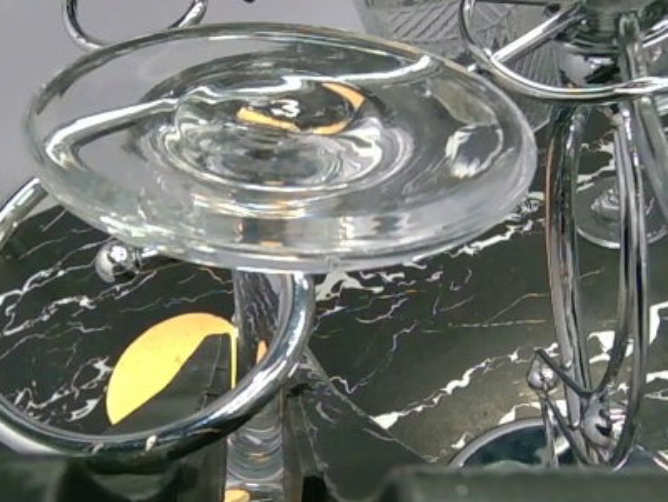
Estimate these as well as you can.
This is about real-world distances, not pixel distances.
Euclidean point (79, 422)–point (192, 339)	0.120 meters
d(point (375, 451), point (29, 80))	0.696 meters
point (382, 459) / point (600, 361) distance	0.385 meters
point (375, 451) distance to camera	0.084 meters
point (79, 422) camera range	0.484 meters
